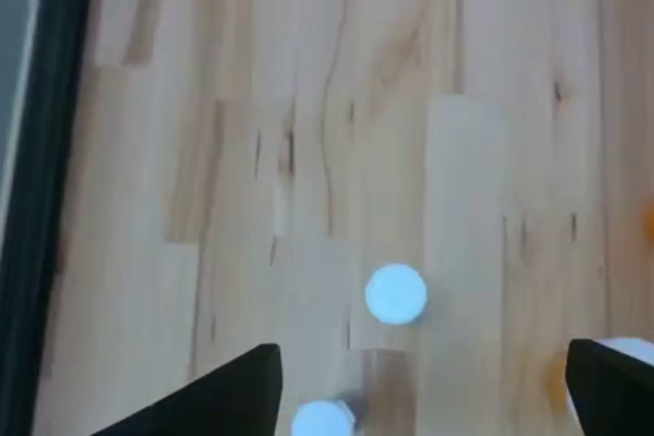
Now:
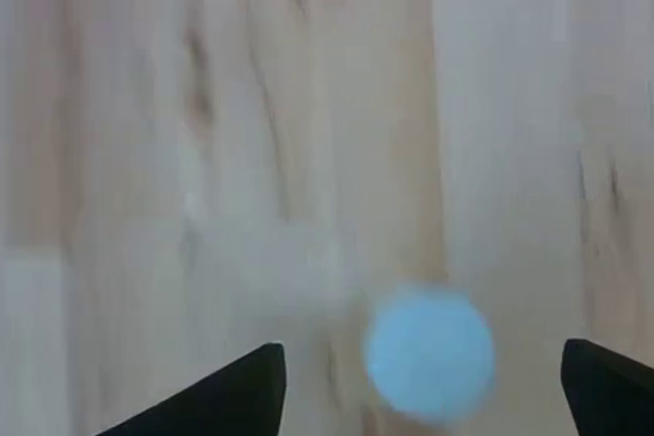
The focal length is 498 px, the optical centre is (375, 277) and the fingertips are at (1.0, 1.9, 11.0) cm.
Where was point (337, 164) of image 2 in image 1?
[364, 207]
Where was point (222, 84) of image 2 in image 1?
[300, 158]
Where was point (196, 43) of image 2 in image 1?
[291, 134]
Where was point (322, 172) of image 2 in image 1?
[355, 211]
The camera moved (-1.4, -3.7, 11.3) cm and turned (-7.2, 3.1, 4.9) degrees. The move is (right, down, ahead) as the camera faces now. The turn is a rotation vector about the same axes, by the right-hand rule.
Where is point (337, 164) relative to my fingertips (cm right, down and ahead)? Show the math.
In image 1: (364, 207)
Lens distortion: small
Without the rotation = (364, 207) rotated by (7.2, -3.1, -4.9) degrees = (327, 144)
Parallax in y = 144 − 164 = -20 px
Pixels from centre = 144 − 277 = -133 px
Depth = (focal length × move down − pixels from centre × move ahead) / parallax = (498 × (-3.7) − (-133) × 11.3) / (-20) = (-1842.6 − (-1502.9)) / (-20) = -339.7 / (-20) = 17.0 cm
Right of the camera = (x − centre x) × depth / focal length = (337 − 375) × 17.0 / 498 = -1.3 cm
Down from the camera = (y − centre y) × depth / focal length = (164 − 277) × 17.0 / 498 = -3.9 cm
From the fingertips = (right, down, depth) − fingertips = (-1.3, -3.9, 17.0) − (1.0, 1.9, 11.0) = (-2.3, -5.8, 6.0) cm
Would closing now pinch that exact spot? no
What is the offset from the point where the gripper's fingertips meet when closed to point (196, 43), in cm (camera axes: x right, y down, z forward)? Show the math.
In image 1: (291, 134)
Lens distortion: small
Without the rotation = (291, 134) rotated by (7.2, -3.1, -4.9) degrees = (243, 71)
Parallax in x = 243 − 196 = 47 px
Pixels from centre = 243 − 375 = -132 px
Depth = (focal length × move right − pixels from centre × move ahead) / parallax = (498 × (-1.4) − (-132) × 11.3) / 47 = (-697.2 − (-1491.6)) / 47 = 794.4 / 47 = 16.9 cm
Right of the camera = (x − centre x) × depth / focal length = (196 − 375) × 16.9 / 498 = -6.1 cm
Down from the camera = (y − centre y) × depth / focal length = (43 − 277) × 16.9 / 498 = -7.9 cm
From the fingertips = (right, down, depth) − fingertips = (-6.1, -7.9, 16.9) − (1.0, 1.9, 11.0) = (-7.1, -9.8, 5.9) cm
Would closing now pinch that exact spot? no
